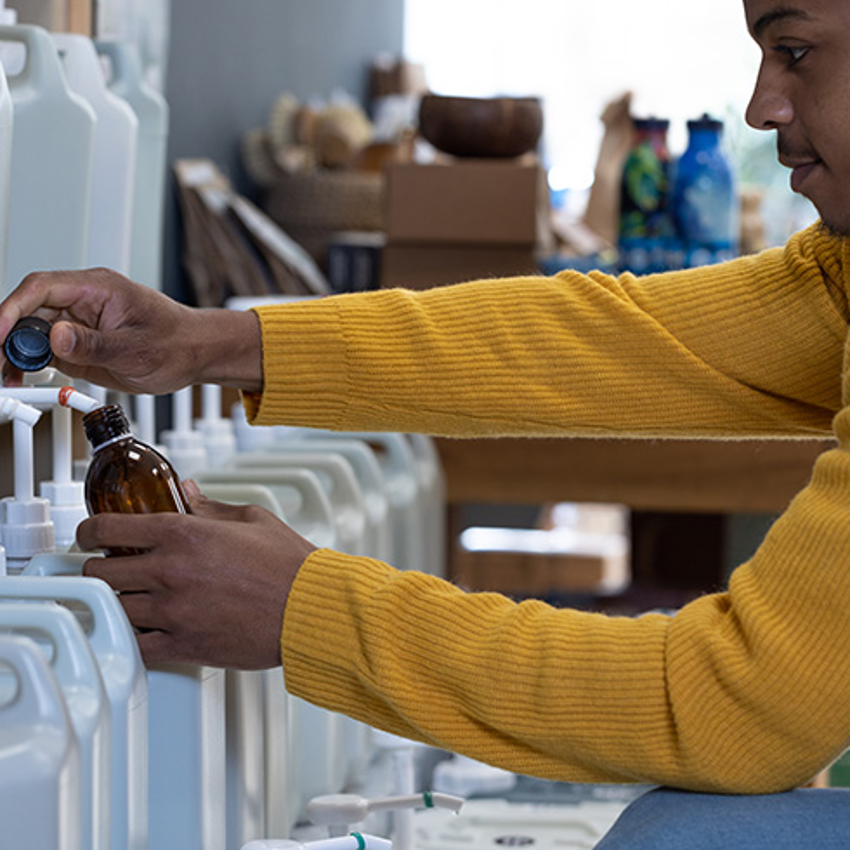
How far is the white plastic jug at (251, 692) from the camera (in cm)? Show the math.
Endpoints: (239, 484), (265, 836)
Real span ≈ 26.3 cm
Span in pixels = √((265 - 239)² + (836 - 484)²) = 353 px
Focal length ≈ 2350 px
Depth = focal length × real span / span in pixels = 2350 × 26.3 / 353 = 175.1 cm
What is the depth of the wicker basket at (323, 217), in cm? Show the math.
Endpoints: (264, 207), (383, 207)
Real span ≈ 18.6 cm
Span in pixels = 383 - 264 = 119 px
Depth = focal length × real span / span in pixels = 2350 × 18.6 / 119 = 367.3 cm
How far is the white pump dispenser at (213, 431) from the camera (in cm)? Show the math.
Endpoints: (202, 385), (225, 462)
Real span ≈ 7.4 cm
Span in pixels = √((225 - 202)² + (462 - 385)²) = 80 px
Depth = focal length × real span / span in pixels = 2350 × 7.4 / 80 = 217.4 cm
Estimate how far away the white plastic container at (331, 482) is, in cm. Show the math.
Endpoints: (244, 452), (373, 554)
Real span ≈ 14.7 cm
Span in pixels = √((373 - 244)² + (554 - 452)²) = 164 px
Depth = focal length × real span / span in pixels = 2350 × 14.7 / 164 = 210.6 cm
